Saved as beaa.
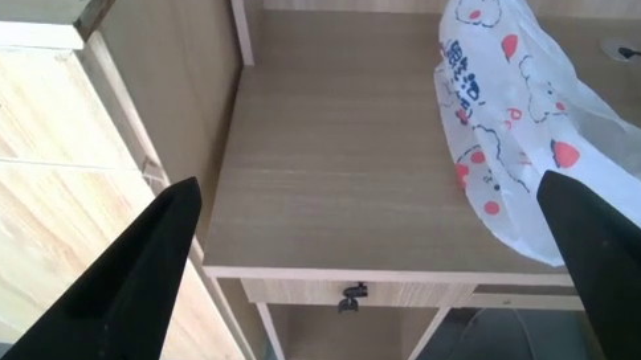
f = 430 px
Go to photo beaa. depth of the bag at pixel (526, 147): 0.45m.
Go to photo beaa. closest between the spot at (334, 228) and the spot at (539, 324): The spot at (334, 228).
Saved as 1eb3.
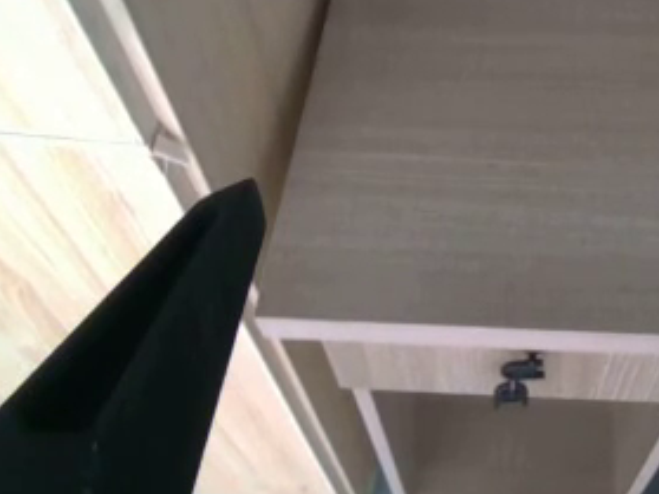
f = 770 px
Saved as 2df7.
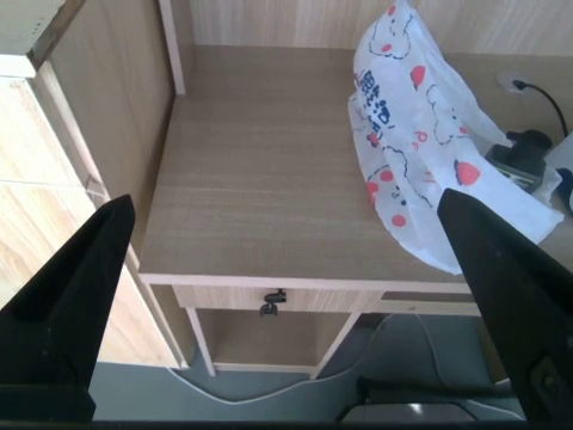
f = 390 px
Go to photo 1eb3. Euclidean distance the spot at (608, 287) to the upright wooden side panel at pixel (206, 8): 0.29m.
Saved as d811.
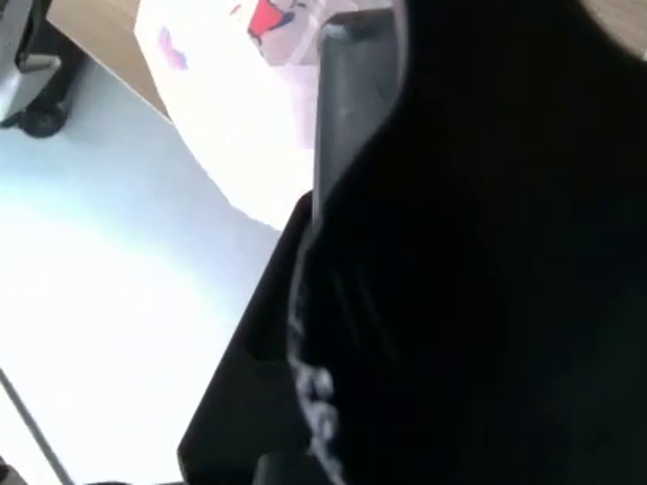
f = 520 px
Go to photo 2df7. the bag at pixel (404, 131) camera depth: 0.50m.
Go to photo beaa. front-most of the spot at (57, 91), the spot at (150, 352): The spot at (150, 352).
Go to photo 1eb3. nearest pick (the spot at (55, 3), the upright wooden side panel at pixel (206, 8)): The spot at (55, 3).
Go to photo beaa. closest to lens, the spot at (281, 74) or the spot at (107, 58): The spot at (107, 58).
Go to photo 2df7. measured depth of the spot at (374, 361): 1.14m.
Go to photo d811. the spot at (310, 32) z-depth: 0.37m.
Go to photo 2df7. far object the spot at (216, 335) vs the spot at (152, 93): The spot at (216, 335).
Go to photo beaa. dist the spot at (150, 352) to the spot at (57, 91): 0.31m.
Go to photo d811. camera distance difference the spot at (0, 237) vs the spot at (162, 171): 0.38m.
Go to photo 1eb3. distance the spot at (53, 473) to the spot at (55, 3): 0.32m.
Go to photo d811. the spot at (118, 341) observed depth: 1.54m.
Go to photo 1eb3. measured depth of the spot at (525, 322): 0.47m.
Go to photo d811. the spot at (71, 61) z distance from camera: 1.68m.
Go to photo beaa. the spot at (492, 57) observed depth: 0.49m.
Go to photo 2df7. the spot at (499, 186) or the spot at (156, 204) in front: The spot at (499, 186).
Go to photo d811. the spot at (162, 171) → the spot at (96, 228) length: 0.31m.
